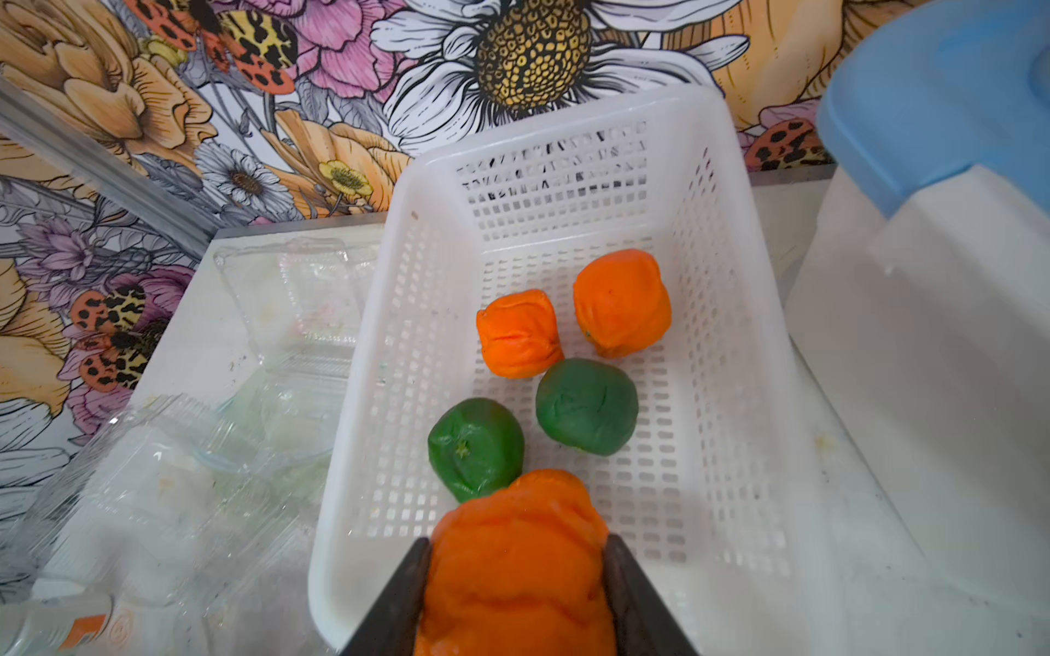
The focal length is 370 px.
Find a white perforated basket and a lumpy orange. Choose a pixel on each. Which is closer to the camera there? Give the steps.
White perforated basket: at (364, 397), depth ≈ 25.5 cm
Lumpy orange: at (514, 567), depth ≈ 7.9 cm
Depths: 7.9 < 25.5
Closer to the camera: lumpy orange
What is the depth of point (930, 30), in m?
0.138
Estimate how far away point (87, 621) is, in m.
0.357
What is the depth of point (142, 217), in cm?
56.5
